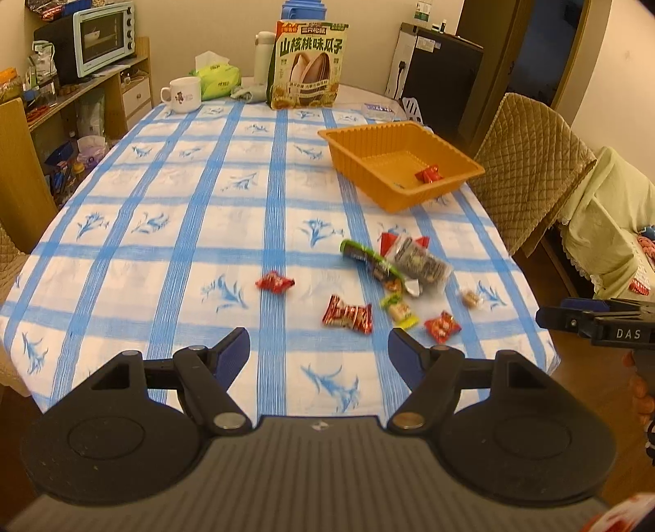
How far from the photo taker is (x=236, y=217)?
1.410 ft

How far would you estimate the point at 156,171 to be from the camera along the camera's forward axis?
0.49m

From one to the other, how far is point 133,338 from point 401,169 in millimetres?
562

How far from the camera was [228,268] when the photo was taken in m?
0.37

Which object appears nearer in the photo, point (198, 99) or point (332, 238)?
point (332, 238)

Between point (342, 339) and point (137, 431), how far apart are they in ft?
0.94

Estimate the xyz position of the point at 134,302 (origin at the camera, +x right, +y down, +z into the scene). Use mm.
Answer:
(-217, 51, 310)

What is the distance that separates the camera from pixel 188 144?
0.57 meters

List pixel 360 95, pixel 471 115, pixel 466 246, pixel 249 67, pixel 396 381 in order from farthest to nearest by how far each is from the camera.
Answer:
pixel 471 115 > pixel 249 67 > pixel 360 95 > pixel 466 246 > pixel 396 381

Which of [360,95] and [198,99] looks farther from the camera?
[360,95]

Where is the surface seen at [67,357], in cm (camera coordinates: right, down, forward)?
(-28.3, 11.1, 24.1)

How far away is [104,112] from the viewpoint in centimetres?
102.6

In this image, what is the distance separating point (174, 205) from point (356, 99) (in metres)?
0.73

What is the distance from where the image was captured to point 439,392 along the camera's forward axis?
6.9 centimetres

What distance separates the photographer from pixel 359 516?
35 millimetres

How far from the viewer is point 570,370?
1.12 meters

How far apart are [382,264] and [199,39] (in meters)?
1.47
